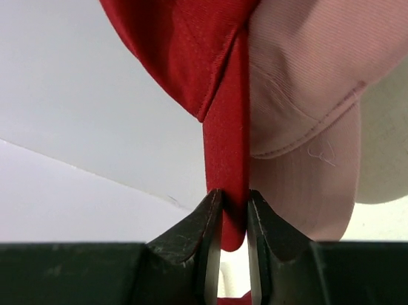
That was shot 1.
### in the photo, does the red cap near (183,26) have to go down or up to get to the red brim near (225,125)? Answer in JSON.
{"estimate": "down"}

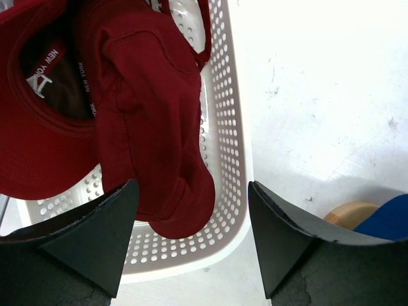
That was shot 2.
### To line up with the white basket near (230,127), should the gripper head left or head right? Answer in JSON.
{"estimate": "right"}

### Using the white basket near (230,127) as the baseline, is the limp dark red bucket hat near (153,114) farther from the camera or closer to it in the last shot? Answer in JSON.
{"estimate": "closer"}

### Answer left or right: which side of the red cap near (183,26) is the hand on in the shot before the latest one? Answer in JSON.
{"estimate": "right"}

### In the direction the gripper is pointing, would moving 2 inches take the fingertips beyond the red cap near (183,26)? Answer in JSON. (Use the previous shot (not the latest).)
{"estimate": true}

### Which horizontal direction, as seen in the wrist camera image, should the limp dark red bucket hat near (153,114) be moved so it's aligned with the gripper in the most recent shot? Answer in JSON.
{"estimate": "right"}

